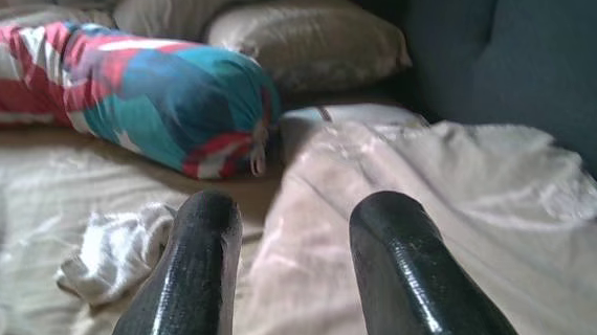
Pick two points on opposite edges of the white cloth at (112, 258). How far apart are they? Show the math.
Real size ≈ 14.2 cm
Edges: (87, 301), (142, 208)
Size in pixels = √((142 - 87)² + (301 - 208)²) = 108 px
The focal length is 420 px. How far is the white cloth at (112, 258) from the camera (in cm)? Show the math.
Distance = focal length · real size / size in pixels = 420 · 14.2 / 108 = 55.2 cm
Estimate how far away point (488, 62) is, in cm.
62.1
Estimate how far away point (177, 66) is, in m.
0.606
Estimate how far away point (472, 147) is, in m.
0.498
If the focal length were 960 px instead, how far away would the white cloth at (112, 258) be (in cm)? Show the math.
Distance = focal length · real size / size in pixels = 960 · 14.2 / 108 = 126.2 cm
